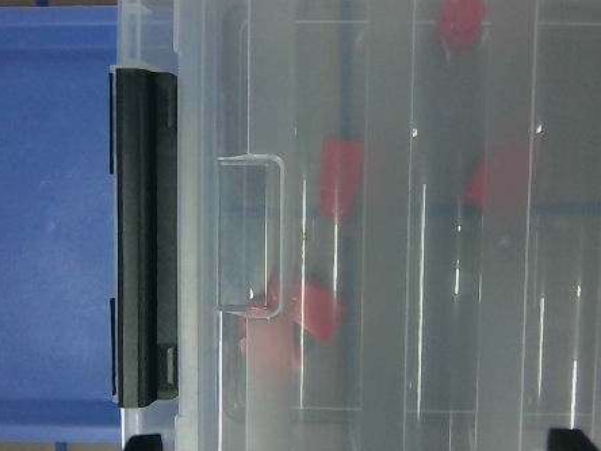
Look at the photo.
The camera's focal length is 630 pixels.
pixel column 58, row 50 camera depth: 48 centimetres
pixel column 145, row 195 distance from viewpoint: 32 centimetres
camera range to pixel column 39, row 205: 49 centimetres
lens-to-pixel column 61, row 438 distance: 49 centimetres
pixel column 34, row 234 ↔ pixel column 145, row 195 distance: 22 centimetres
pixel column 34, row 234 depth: 50 centimetres
